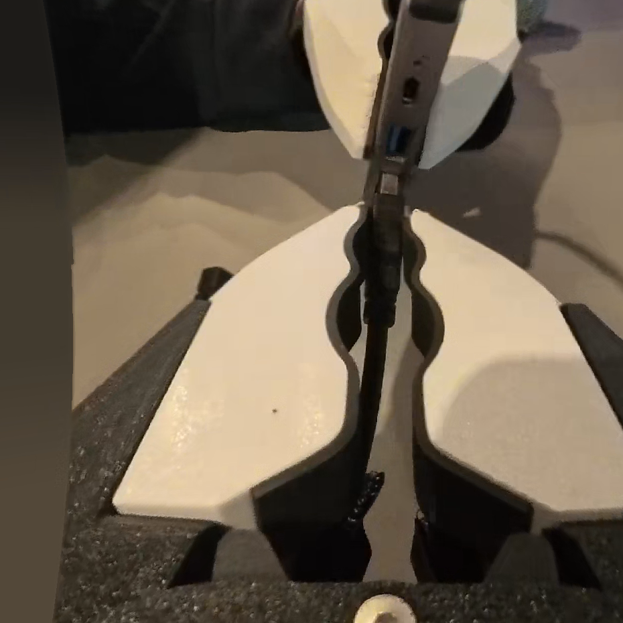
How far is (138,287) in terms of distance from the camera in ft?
0.87

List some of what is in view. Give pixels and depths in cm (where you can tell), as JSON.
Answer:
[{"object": "dark-sleeved forearm", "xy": [161, 27], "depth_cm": 28.5}, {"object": "thin black usb cable", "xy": [376, 354]}]

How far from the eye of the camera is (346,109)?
0.457 feet

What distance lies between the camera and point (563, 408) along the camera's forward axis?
7.2cm

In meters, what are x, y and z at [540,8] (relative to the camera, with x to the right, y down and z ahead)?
(0.075, -0.099, 0.159)

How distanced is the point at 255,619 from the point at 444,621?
0.056ft

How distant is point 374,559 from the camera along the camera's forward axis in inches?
7.24

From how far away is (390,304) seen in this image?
0.13m

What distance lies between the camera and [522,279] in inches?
3.78

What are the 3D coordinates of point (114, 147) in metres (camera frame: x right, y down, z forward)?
(-0.111, -0.098, 0.325)

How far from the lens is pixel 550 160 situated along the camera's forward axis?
0.25m

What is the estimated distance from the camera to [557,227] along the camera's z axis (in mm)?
232
